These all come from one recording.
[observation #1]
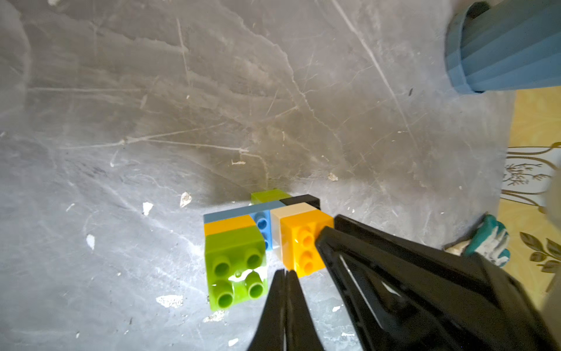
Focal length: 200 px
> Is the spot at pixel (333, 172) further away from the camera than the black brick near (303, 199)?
yep
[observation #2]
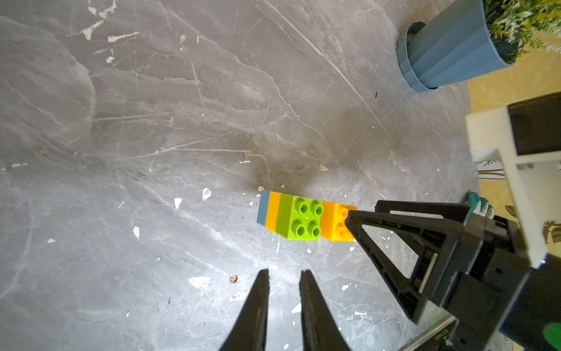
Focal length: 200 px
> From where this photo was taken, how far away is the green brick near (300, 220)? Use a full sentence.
The camera is separated from the green brick near (300, 220) by 17.6 cm.
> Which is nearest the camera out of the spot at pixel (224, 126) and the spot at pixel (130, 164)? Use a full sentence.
Of the spot at pixel (224, 126) and the spot at pixel (130, 164), the camera is closer to the spot at pixel (130, 164).
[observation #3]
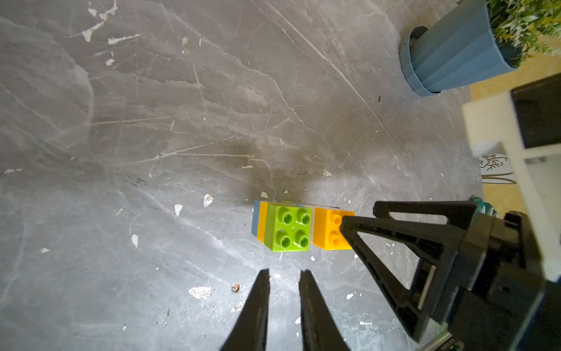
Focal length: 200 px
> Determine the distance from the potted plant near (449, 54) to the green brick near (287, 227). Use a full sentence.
The vector from the potted plant near (449, 54) to the green brick near (287, 227) has a length of 39.2 cm.
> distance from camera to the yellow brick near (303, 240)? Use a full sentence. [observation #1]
The yellow brick near (303, 240) appears at a camera distance of 11.9 cm.
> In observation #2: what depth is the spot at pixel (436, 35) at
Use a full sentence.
The estimated depth of the spot at pixel (436, 35) from the camera is 33.9 cm.
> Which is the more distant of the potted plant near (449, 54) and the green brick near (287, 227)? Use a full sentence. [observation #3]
Between the green brick near (287, 227) and the potted plant near (449, 54), the one that lies farther from the camera is the potted plant.
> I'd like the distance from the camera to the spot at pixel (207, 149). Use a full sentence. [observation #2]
The spot at pixel (207, 149) lies at roughly 22.7 cm from the camera.
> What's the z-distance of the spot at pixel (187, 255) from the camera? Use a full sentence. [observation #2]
The camera is separated from the spot at pixel (187, 255) by 21.0 cm.
